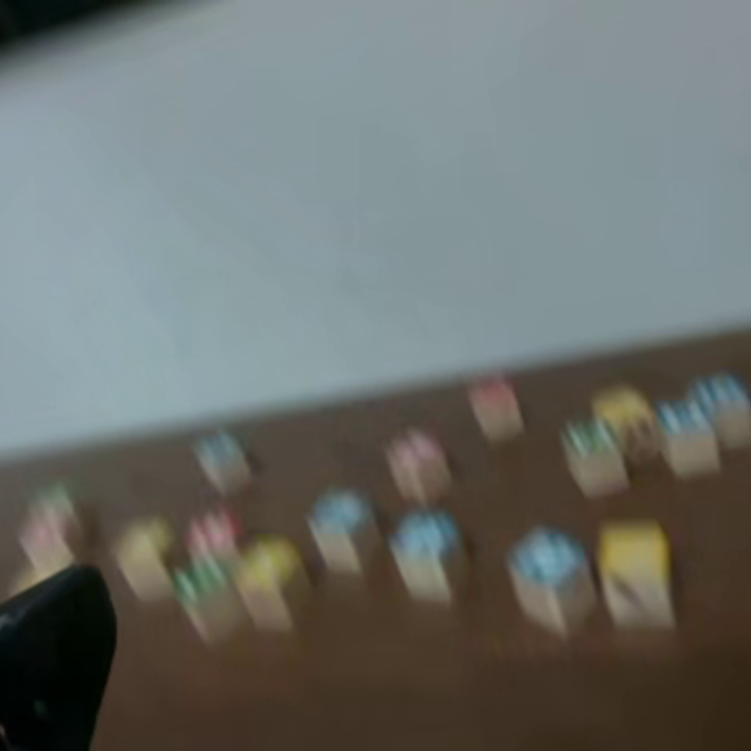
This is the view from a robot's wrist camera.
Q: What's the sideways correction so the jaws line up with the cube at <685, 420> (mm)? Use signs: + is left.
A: -152
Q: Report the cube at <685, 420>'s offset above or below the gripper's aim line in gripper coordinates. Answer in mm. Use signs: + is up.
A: -137
